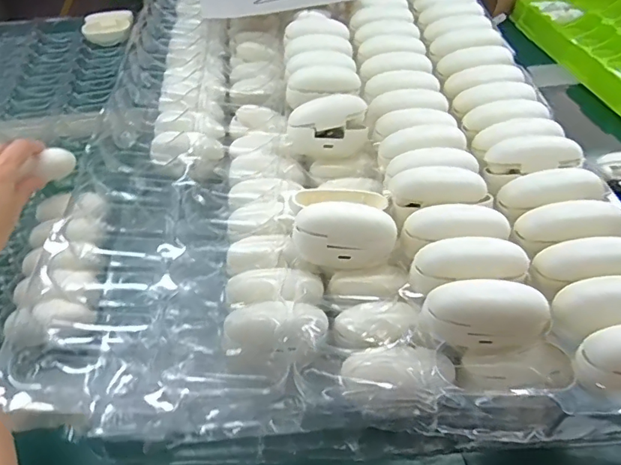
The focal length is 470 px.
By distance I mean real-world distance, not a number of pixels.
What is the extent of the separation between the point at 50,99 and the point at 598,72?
690mm

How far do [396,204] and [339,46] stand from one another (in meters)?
0.22

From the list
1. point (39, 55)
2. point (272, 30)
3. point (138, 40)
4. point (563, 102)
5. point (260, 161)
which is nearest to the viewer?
point (260, 161)

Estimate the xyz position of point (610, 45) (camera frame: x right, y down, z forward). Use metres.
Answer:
(0.407, -0.259, 0.682)

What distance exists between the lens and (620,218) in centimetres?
32.3

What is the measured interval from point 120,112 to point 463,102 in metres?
0.31

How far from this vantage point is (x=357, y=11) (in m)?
0.52

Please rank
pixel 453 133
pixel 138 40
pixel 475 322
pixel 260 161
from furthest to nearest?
1. pixel 138 40
2. pixel 260 161
3. pixel 453 133
4. pixel 475 322

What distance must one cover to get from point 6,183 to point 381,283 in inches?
11.62

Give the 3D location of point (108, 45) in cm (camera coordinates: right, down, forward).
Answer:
(-30.1, -27.8, 66.0)

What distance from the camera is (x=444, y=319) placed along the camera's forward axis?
11.04 inches

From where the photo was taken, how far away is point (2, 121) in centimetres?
53.6

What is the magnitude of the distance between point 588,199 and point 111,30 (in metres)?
0.66

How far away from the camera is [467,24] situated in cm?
48.9

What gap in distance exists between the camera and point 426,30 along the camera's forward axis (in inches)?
20.10

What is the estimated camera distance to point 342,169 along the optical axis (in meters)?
0.43

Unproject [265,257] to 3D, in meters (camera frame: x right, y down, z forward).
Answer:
(-0.036, 0.019, 0.360)

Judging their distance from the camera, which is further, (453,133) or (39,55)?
(39,55)

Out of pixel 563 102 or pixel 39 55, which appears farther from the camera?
pixel 563 102

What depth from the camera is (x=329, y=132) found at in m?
0.41

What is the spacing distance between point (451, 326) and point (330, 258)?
0.09 metres

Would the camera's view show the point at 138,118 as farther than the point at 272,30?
No

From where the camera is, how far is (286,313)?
302 millimetres
